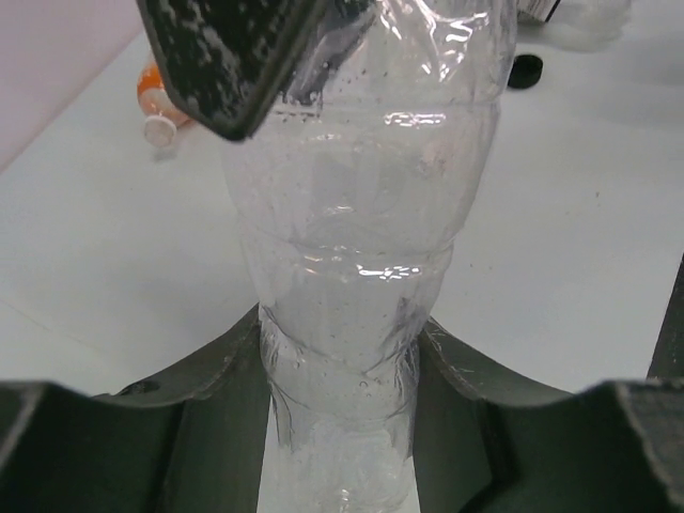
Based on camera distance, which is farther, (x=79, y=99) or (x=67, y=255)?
(x=79, y=99)

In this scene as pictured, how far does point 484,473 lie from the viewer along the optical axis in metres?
0.062

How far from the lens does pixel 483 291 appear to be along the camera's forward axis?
27.6 centimetres

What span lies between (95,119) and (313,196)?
0.543m

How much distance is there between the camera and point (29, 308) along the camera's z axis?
392mm

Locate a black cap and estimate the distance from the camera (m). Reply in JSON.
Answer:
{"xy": [525, 71], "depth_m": 0.345}

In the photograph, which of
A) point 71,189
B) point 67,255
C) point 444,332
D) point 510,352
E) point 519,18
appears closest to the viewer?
point 444,332

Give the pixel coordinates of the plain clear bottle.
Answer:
(363, 214)

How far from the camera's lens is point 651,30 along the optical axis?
1.123ft

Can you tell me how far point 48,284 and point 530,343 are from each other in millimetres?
428

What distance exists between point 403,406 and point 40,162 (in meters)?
0.583

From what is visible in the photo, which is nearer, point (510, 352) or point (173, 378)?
point (173, 378)

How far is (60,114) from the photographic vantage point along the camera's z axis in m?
0.558

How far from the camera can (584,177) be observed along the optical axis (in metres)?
0.296

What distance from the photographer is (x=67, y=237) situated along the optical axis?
427mm

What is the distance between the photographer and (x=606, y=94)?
12.76 inches

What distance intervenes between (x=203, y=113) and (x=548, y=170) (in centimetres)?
30.2

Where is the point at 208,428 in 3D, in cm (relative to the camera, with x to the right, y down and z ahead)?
(-2.3, 2.9, 7.0)

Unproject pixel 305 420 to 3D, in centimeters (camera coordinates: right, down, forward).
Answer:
(-1.2, 4.6, 11.9)
